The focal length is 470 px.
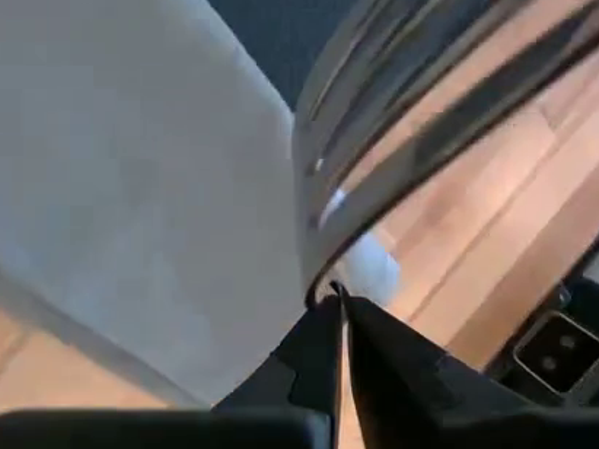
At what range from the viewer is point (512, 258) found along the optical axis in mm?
307

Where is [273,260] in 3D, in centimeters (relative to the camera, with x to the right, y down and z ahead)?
(-1.2, 1.7, 22.2)

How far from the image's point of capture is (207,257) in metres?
0.206

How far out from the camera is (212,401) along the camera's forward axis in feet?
0.769

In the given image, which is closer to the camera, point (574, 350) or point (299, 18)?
point (299, 18)

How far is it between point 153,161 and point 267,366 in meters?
0.132

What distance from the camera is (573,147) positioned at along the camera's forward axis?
0.293m

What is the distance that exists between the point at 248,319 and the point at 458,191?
0.135 meters

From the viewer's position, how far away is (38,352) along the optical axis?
0.617 feet

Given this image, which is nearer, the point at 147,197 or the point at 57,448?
the point at 57,448

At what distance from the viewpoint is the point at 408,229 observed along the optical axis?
256mm

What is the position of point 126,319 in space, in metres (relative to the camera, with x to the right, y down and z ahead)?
(-0.073, 0.040, 0.199)

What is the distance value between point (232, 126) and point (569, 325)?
257 millimetres

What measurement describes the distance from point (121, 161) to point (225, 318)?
8.7cm

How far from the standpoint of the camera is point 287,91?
19.5 centimetres

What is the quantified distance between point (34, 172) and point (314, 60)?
0.112 m

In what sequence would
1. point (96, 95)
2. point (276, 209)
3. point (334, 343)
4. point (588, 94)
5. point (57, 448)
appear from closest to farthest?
1. point (57, 448)
2. point (334, 343)
3. point (96, 95)
4. point (276, 209)
5. point (588, 94)

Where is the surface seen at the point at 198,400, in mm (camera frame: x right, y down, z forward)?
(-50, 87, 231)

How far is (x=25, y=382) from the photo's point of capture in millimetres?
190

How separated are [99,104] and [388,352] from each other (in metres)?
0.139

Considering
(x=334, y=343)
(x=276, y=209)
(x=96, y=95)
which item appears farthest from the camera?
(x=276, y=209)

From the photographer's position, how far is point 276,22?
18.2 centimetres
